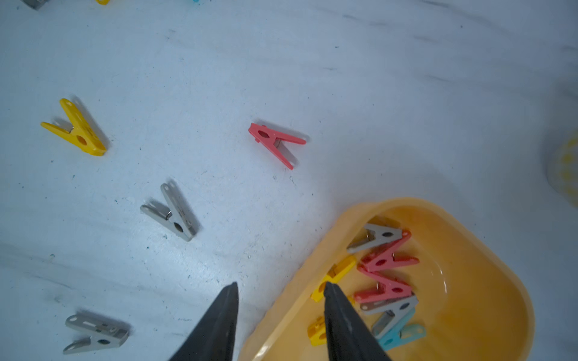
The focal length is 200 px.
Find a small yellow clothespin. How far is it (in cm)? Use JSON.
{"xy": [340, 268], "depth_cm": 19.7}
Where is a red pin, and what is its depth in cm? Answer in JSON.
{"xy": [268, 137], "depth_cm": 19.9}
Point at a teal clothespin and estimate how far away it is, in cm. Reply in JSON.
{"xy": [404, 334], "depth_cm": 20.7}
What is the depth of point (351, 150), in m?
0.210
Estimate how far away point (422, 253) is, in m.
0.209
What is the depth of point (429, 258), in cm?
21.0
